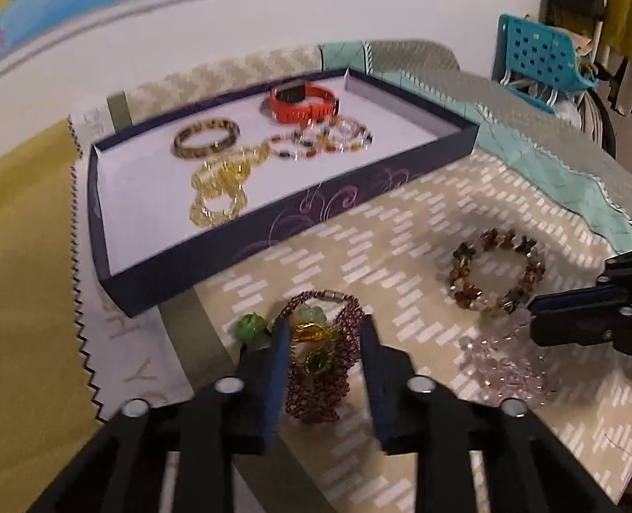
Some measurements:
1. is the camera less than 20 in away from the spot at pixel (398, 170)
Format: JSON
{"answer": true}
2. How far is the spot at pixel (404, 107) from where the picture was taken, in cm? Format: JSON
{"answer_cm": 29.1}
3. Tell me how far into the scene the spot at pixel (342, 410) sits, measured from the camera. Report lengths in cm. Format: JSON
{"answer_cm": 11.8}
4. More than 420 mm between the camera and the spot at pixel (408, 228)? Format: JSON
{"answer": false}
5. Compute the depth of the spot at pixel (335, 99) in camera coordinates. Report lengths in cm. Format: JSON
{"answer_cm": 27.9}
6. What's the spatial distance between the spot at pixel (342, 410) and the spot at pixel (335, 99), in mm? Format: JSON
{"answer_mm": 271}
